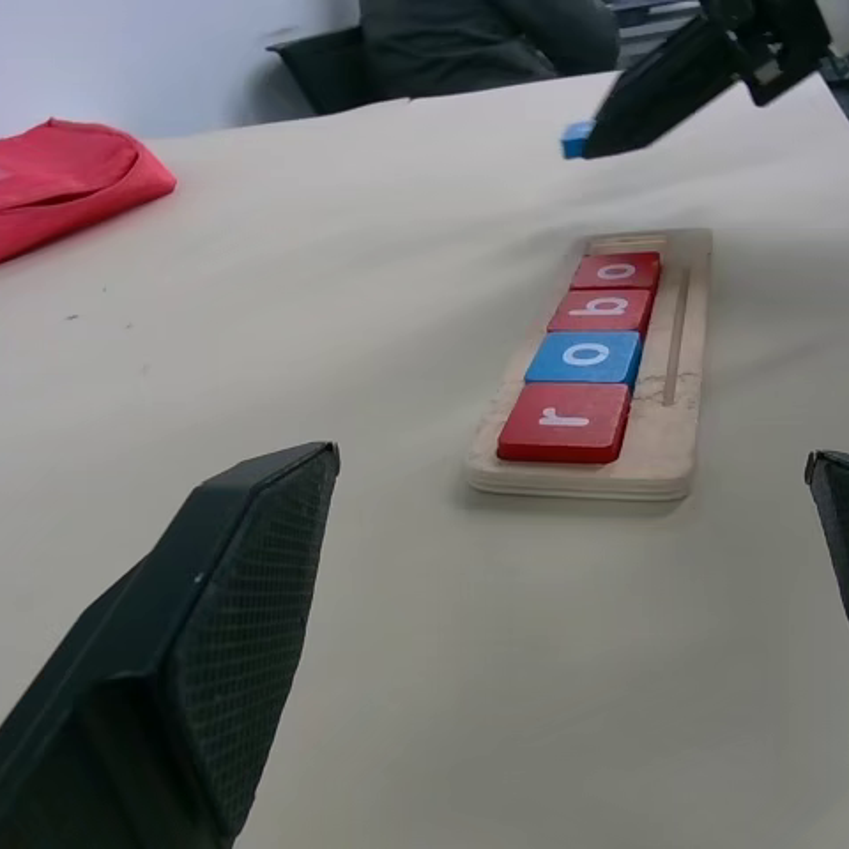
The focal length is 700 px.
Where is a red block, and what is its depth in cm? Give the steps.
Location: (598, 308)
Edge pixels: (558, 309), (650, 313)
Apparent size = √((650 - 558)² + (313 - 309)²) = 92 px
Actual size ≈ 3.0 cm
Distance = focal length · actual size / apparent size = 700 · 3.0 / 92 = 22.8 cm
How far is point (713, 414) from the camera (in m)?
0.185
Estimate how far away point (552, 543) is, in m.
0.156
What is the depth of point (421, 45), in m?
1.072
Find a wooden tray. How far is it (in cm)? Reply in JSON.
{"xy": [653, 469], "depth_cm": 16.0}
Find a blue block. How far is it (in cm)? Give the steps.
Location: (570, 358)
Edge pixels: (535, 356), (639, 358)
Apparent size = √((639 - 535)² + (358 - 356)²) = 104 px
Actual size ≈ 3.0 cm
Distance = focal length · actual size / apparent size = 700 · 3.0 / 104 = 20.2 cm
